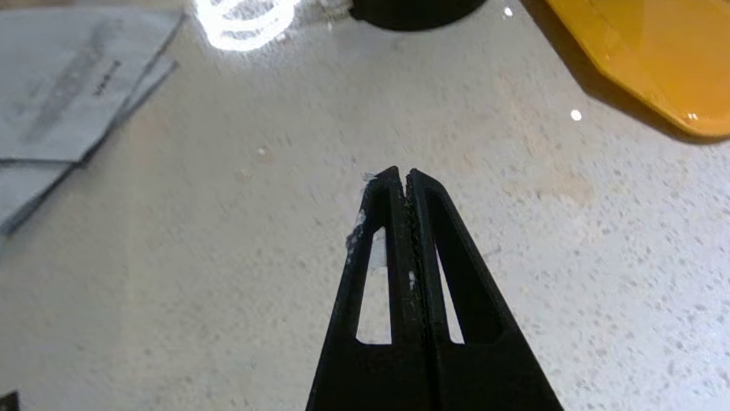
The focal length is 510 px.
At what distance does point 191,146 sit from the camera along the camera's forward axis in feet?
1.350

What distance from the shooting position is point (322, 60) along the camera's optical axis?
437 millimetres

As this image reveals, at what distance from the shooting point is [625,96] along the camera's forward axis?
35.6 centimetres

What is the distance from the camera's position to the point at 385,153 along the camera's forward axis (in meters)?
0.370

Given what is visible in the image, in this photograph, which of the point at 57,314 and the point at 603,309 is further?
the point at 57,314

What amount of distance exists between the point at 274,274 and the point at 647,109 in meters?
0.278

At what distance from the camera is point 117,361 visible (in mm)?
324

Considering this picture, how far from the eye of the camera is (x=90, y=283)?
35.9cm

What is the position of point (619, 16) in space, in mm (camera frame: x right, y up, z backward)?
(198, 147, -396)

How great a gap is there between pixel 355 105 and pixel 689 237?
244 millimetres

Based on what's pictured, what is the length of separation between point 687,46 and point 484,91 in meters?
0.148

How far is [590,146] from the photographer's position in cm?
34.1

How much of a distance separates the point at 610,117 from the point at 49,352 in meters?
0.416

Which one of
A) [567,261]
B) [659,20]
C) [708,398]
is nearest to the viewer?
[708,398]

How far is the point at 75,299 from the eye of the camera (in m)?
0.355

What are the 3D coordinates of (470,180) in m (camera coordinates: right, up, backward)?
(0.071, 0.017, -0.345)

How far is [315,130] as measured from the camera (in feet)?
1.296

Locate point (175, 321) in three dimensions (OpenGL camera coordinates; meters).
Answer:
(-0.125, -0.076, -0.330)

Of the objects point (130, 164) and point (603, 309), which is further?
point (130, 164)

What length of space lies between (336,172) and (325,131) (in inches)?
1.64

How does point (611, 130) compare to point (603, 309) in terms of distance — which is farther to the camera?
point (611, 130)

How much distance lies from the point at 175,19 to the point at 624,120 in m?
0.425

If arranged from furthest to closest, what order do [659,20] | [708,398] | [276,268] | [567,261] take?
[659,20] → [276,268] → [567,261] → [708,398]
